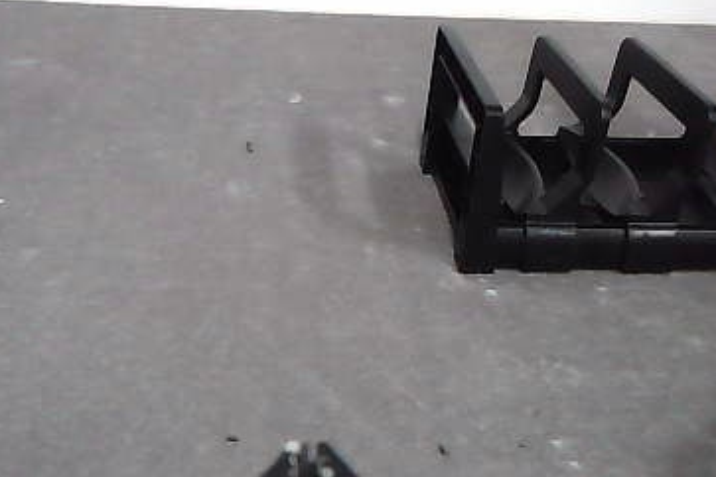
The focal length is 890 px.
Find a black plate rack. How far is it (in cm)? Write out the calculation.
Position in the image: (572, 198)
Opposite edges: (672, 268), (673, 69)
Apparent span = sqrt((673 - 672)^2 + (268 - 69)^2) = 199 px
Real span ≈ 9.4 cm
Distance from the camera = focal length * real span / apparent span = 890 * 9.4 / 199 = 42.0 cm
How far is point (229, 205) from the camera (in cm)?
44.7
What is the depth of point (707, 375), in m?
0.35
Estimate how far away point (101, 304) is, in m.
0.37
